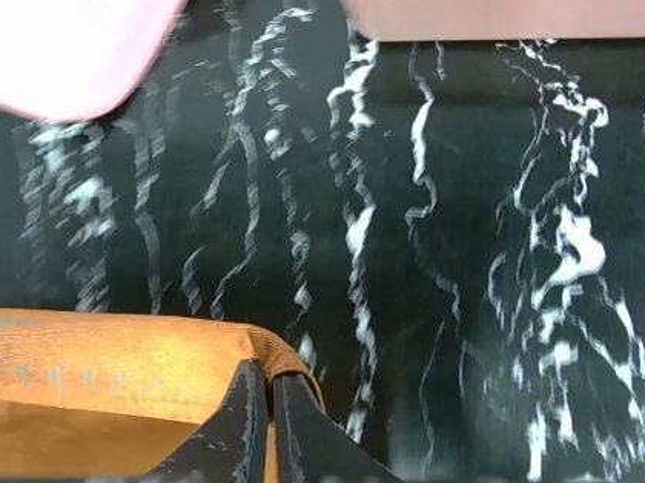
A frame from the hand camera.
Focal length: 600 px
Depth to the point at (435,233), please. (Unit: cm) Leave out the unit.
36.9
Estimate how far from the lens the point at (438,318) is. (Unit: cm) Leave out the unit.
36.2
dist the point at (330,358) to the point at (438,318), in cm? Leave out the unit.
6.9
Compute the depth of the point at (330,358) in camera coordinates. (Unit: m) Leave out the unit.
0.370
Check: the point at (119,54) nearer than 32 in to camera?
yes
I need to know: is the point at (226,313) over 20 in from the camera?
no
